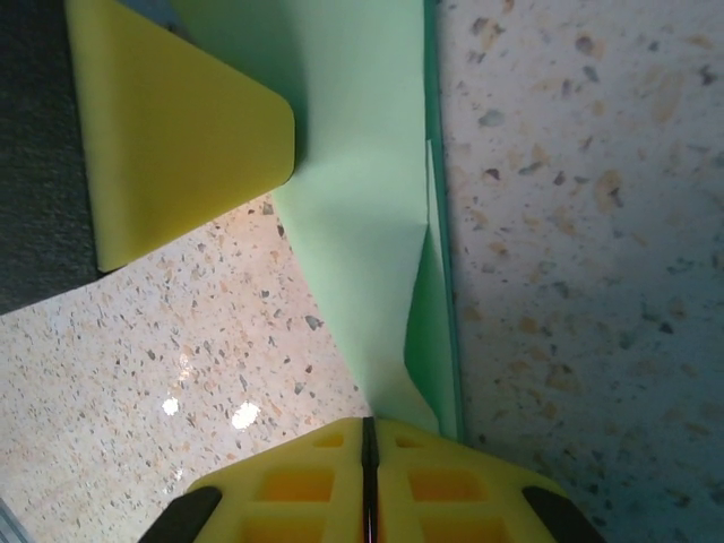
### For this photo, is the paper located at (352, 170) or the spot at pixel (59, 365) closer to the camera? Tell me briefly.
The closer one is the paper located at (352, 170).

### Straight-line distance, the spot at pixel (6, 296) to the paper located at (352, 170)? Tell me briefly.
I get 2.2 in.

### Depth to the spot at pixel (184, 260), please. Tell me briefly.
4.6 in.

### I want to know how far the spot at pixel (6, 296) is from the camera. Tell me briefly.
Roughly 2.3 in from the viewpoint.

